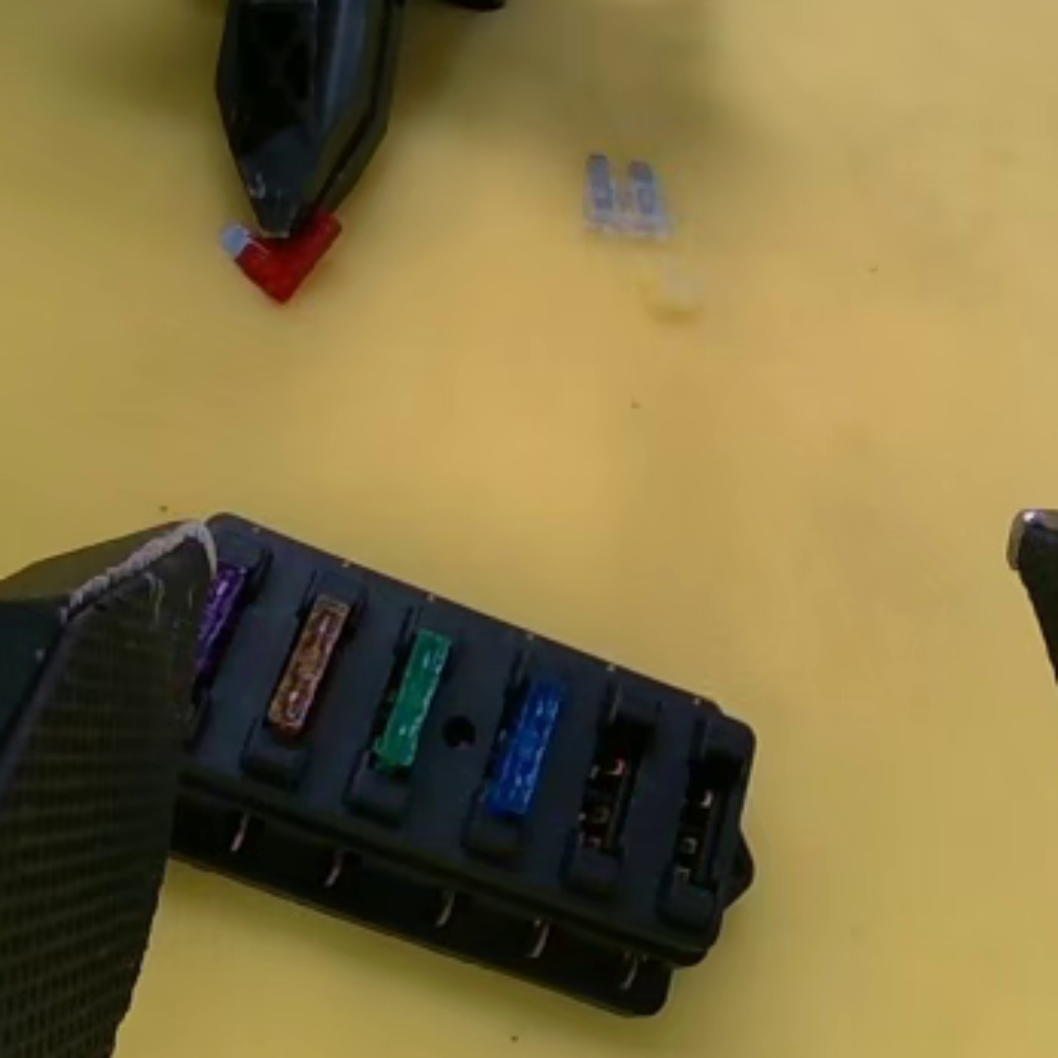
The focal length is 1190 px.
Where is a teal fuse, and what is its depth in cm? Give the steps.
Location: (397, 745)
Edges: (388, 770), (434, 631)
Apparent size = sqrt((434 - 388)^2 + (770 - 631)^2) = 146 px
True size ≈ 2.2 cm
Distance = focal length * true size / apparent size = 1190 * 2.2 / 146 = 17.9 cm
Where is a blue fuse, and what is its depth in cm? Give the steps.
Location: (513, 785)
Edges: (503, 815), (545, 681)
Apparent size = sqrt((545 - 503)^2 + (815 - 681)^2) = 140 px
True size ≈ 2.1 cm
Distance = focal length * true size / apparent size = 1190 * 2.1 / 140 = 17.9 cm
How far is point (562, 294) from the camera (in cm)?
23.6
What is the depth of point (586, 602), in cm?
21.1
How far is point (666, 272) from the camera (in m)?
0.25
